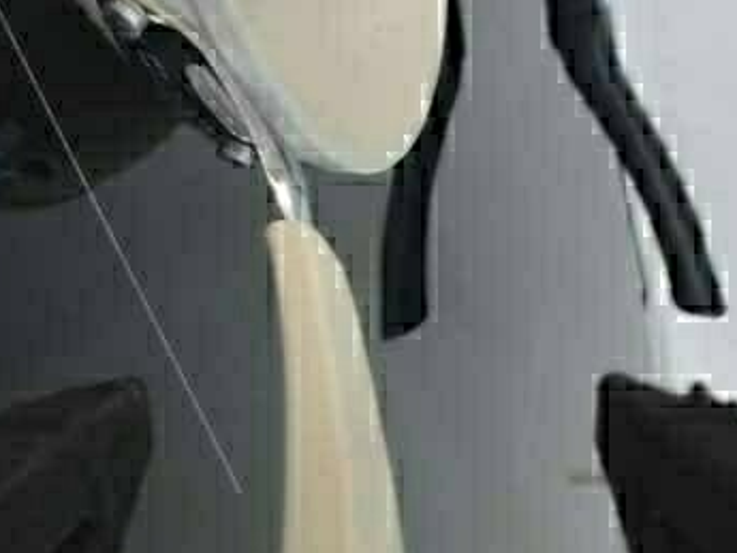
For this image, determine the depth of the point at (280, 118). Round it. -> 23 cm from the camera.
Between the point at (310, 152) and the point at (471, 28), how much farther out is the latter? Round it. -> Something like 30 cm.
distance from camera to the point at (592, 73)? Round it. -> Its depth is about 54 cm.
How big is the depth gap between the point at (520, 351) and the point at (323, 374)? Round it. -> I'd say 40 cm.
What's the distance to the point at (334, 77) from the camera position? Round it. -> 28 cm or so.
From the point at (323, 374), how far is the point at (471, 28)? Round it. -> My estimate is 37 cm.
